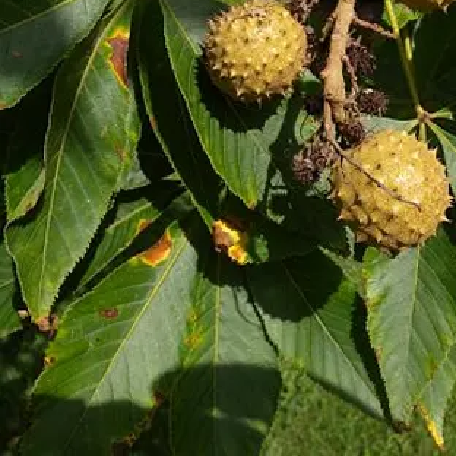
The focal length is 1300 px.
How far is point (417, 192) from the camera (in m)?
0.423
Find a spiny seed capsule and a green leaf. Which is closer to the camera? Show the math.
Spiny seed capsule: at (392, 190), depth ≈ 41.8 cm
Green leaf: at (79, 162), depth ≈ 47.1 cm
Comparison: 41.8 < 47.1
Closer: spiny seed capsule
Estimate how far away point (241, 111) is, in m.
0.467
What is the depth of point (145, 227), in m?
0.529
